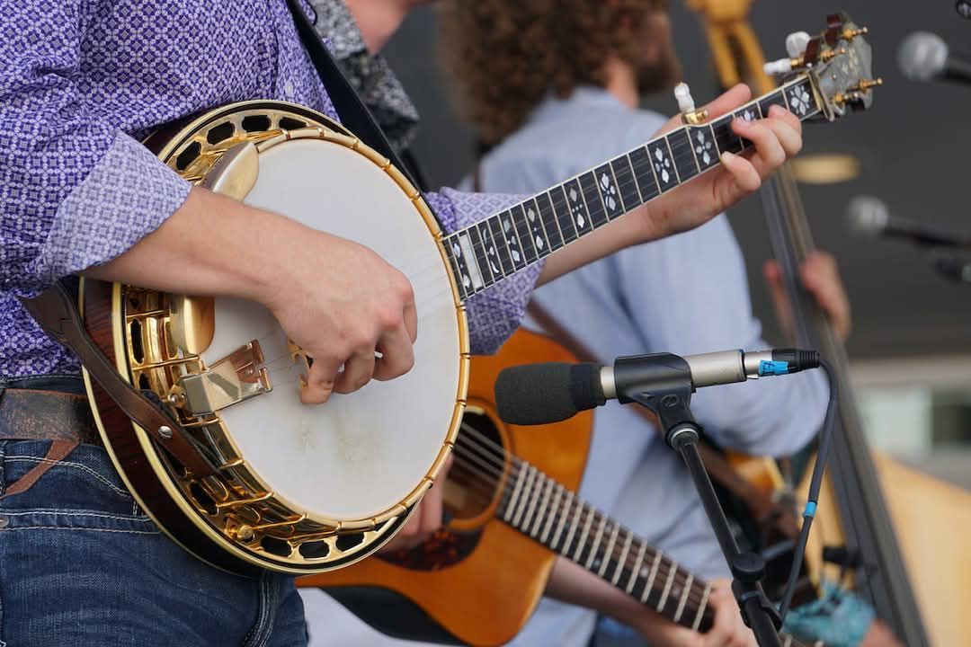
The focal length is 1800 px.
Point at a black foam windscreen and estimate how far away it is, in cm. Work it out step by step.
Pixel: (547, 392)
Edges: (495, 400), (599, 385)
Apparent size = sqrt((599 - 495)**2 + (400 - 385)**2) = 105 px
Real size ~ 7.4 cm
Distance = focal length * real size / apparent size = 1800 * 7.4 / 105 = 126.9 cm
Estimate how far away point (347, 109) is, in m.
1.50
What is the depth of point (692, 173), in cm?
155.9
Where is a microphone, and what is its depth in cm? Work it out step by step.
Pixel: (623, 377)
Edges: (495, 398), (818, 354)
Apparent size = sqrt((818 - 495)**2 + (398 - 354)**2) = 326 px
Real size ~ 22.6 cm
Distance = focal length * real size / apparent size = 1800 * 22.6 / 326 = 124.8 cm
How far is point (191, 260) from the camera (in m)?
1.18
